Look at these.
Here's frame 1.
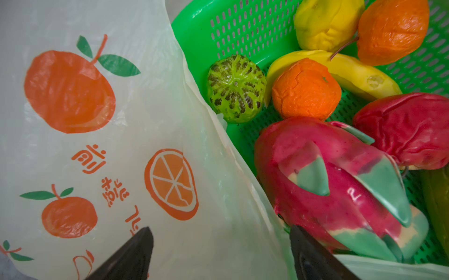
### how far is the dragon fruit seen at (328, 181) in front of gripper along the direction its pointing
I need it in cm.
~2.3 centimeters

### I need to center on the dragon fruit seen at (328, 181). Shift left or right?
right

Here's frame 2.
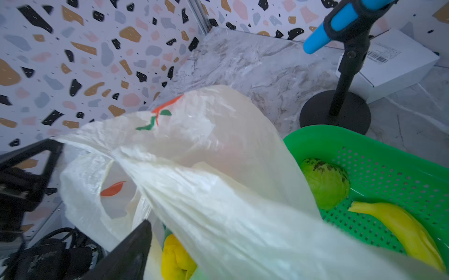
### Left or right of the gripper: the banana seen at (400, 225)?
right

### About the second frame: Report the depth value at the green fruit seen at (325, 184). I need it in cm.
~21.4 centimeters

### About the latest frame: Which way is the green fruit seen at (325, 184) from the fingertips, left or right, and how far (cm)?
right 14.4 centimeters

